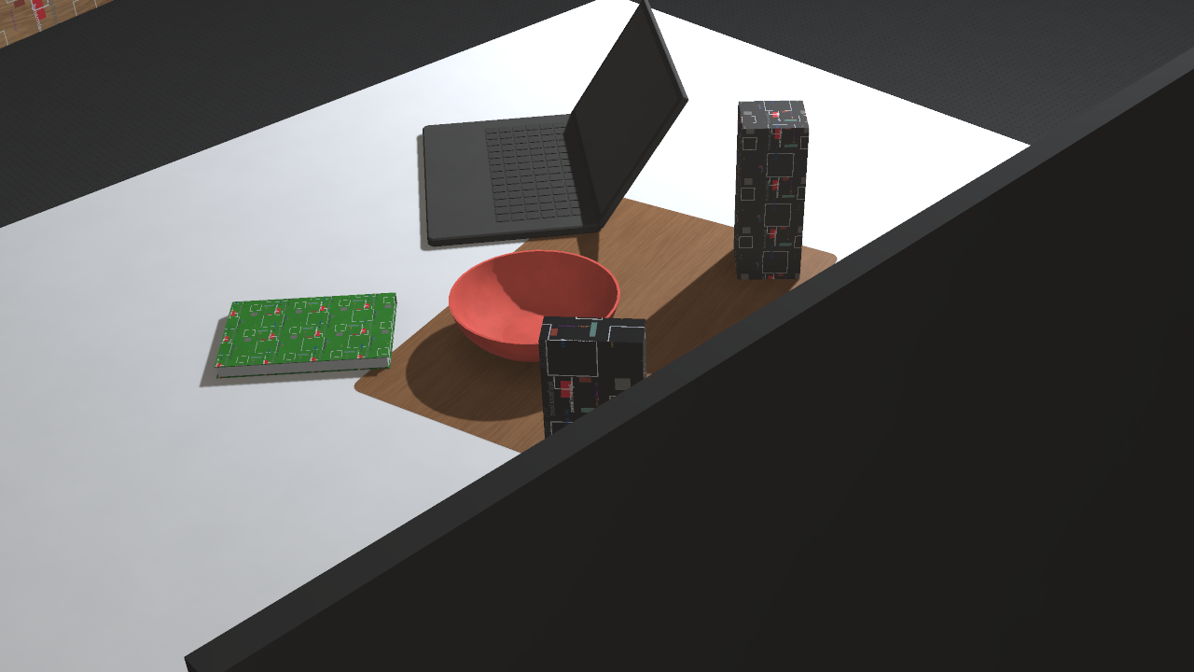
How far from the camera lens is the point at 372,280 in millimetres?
1656

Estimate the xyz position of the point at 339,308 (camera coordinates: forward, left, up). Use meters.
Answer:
(1.579, 0.293, 0.031)

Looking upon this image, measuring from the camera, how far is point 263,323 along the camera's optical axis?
155.9 cm

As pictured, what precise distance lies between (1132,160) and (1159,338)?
271 mm

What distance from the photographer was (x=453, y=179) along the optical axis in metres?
1.830

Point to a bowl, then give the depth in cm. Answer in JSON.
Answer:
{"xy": [528, 296], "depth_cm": 159.2}

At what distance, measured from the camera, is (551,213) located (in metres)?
1.748

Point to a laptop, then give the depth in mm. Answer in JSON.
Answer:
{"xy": [555, 152], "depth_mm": 1883}

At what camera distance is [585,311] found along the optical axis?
5.133 feet

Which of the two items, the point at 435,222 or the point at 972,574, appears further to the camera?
the point at 435,222

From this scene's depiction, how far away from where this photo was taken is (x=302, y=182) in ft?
6.110

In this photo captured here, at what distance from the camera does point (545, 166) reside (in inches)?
72.86

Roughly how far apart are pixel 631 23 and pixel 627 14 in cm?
42.7

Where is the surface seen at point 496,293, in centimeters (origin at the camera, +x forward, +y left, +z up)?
(158.2, 11.4, 4.8)

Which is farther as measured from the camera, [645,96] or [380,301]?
[645,96]

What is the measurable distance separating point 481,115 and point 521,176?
0.224 m

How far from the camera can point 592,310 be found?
1.558 m

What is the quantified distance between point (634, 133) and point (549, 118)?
10.72 inches

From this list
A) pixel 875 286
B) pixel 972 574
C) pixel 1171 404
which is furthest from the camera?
pixel 1171 404
